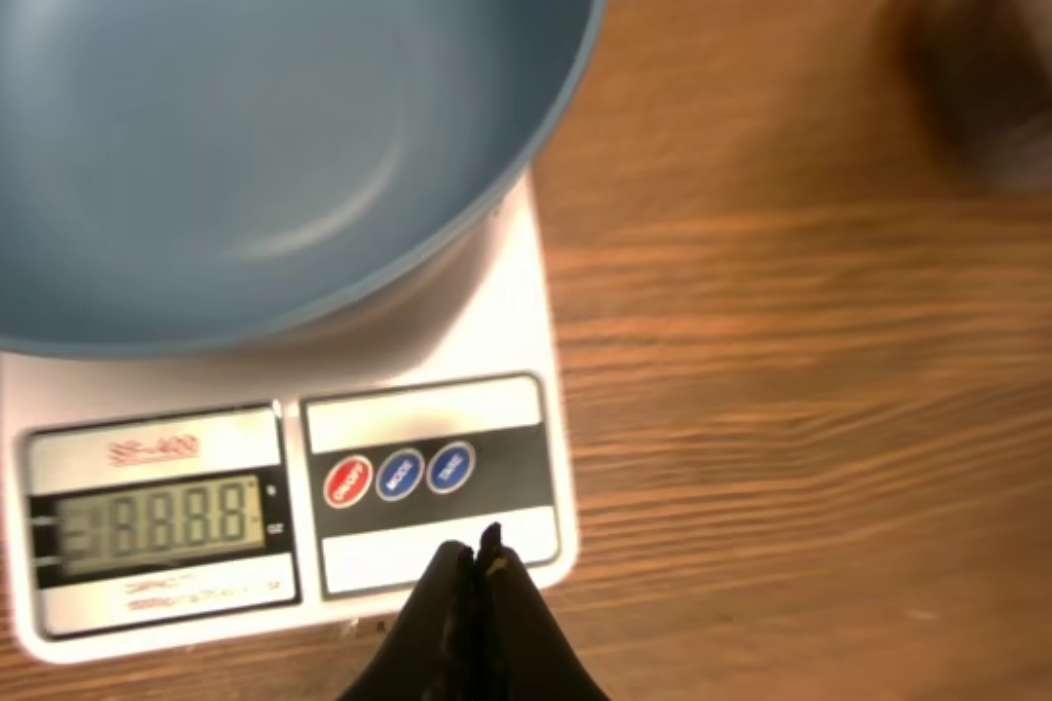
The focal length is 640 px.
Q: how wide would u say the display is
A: 2.0 centimetres
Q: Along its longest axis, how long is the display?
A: 5.2 centimetres
